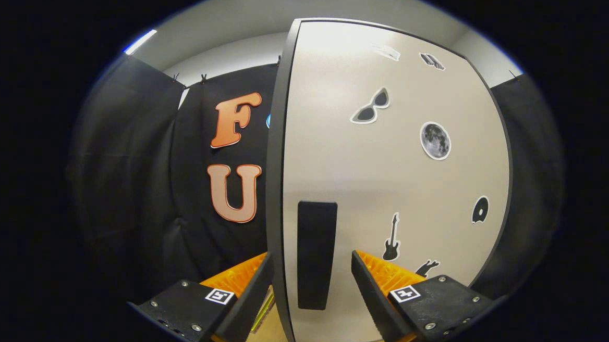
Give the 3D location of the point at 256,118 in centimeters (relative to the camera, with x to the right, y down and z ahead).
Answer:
(-22.6, -28.2, 74.7)

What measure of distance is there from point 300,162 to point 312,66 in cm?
13.3

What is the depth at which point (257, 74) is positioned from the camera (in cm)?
79.3

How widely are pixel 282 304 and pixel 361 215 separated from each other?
0.546ft

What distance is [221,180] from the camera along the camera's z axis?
2.469 feet

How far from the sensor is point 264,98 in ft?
2.480

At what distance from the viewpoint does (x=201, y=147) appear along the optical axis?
2.597ft

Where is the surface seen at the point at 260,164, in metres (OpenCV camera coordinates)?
(-0.189, -0.033, 0.716)

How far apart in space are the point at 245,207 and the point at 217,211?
0.587ft

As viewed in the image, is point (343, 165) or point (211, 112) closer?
point (343, 165)

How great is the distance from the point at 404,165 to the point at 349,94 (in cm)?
10.1

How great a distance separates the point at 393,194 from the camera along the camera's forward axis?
0.487 ft

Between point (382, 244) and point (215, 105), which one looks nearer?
point (382, 244)

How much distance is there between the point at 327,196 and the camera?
0.515ft

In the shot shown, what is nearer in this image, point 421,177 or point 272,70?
point 421,177

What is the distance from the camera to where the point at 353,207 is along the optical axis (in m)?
0.153

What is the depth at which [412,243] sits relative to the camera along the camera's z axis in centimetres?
14.1
